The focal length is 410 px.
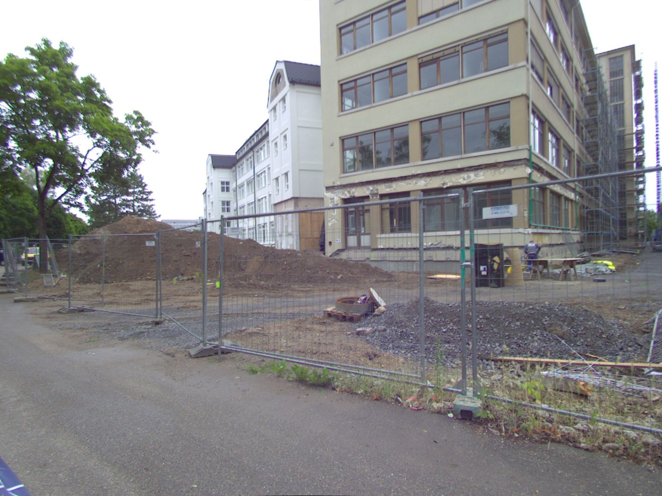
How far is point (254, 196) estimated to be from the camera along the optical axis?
66451mm

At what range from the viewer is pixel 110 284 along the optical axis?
58.0 ft

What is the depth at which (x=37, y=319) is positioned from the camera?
9.57 m

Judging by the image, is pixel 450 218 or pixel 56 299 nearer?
pixel 56 299

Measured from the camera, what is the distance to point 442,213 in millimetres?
24876

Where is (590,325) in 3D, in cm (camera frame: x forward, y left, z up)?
(602, -364, -106)

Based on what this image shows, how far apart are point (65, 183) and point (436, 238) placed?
828 inches

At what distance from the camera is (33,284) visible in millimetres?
17635

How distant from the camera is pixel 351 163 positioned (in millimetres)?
32451

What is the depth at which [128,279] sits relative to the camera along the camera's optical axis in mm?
18665

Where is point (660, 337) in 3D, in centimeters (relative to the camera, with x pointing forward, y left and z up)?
(627, -478, -126)

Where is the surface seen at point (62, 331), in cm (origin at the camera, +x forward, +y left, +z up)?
(817, 550, -166)

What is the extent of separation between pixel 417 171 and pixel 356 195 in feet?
15.0

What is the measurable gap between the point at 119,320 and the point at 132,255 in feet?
40.3

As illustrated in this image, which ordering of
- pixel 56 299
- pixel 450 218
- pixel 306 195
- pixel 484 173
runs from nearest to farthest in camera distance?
pixel 56 299
pixel 484 173
pixel 450 218
pixel 306 195

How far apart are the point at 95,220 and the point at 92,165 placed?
61633 mm

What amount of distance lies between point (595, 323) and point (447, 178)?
19163 millimetres

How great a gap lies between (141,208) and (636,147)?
266ft

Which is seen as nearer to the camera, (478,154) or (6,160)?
(6,160)

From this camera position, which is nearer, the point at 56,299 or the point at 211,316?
the point at 211,316

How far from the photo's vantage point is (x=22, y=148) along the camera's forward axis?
17.9 metres

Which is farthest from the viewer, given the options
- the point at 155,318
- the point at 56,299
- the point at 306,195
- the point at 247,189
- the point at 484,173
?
the point at 247,189

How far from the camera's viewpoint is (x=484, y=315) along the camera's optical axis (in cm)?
652
